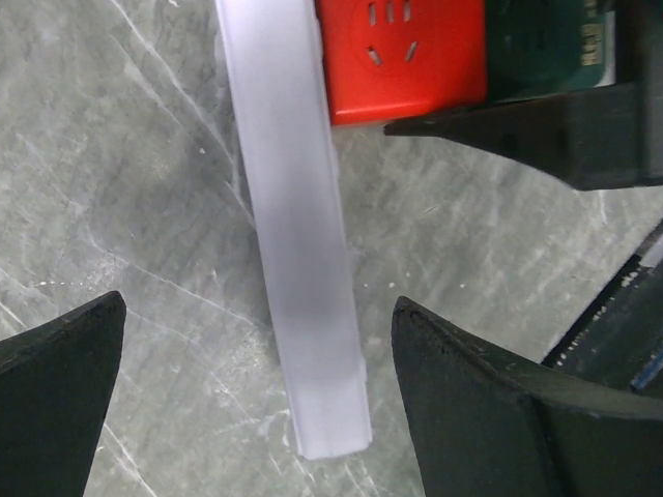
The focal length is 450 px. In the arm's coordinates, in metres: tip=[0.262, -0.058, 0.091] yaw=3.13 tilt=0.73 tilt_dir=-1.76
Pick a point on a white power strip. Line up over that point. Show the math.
White power strip: pixel (269, 30)
Where the gripper would land: (239, 255)
Gap right in the picture ~ 0.004 m
Gap up in the picture ~ 0.088 m
Picture right, in the arm's axes = (cos(yaw), sin(yaw)) = (cos(3.13), sin(3.13)) = (-1.000, 0.012)
Picture up, in the arm's axes = (-sin(yaw), cos(yaw)) = (-0.012, -1.000)
Move = gap right * picture right + gap up * picture up = 0.004 * (-1.000, 0.012) + 0.088 * (-0.012, -1.000) = (-0.005, -0.088) m
Target = tip + move = (0.262, -0.058) + (-0.005, -0.088) = (0.257, -0.146) m
Distance to move = sqrt((-0.005)**2 + (-0.088)**2) = 0.088 m
Lined up already (within 0.02 m)? 0.088 >= 0.02, so no
